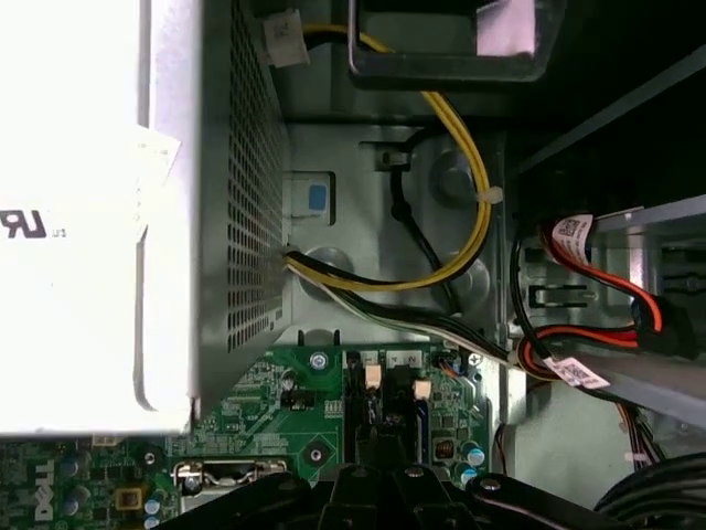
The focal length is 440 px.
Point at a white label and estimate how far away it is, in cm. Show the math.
Location: (569, 234)
Endpoints: (551, 235), (585, 239)
Size in pixels = √((585 - 551)² + (239 - 235)²) = 34 px
Physical size ≈ 1.2 cm
Depth = focal length × physical size / size in pixels = 440 × 1.2 / 34 = 15.5 cm
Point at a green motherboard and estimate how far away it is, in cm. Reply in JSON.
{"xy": [278, 422], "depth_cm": 20.0}
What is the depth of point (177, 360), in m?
0.060
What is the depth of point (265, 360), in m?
0.200
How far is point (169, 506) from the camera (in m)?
0.193
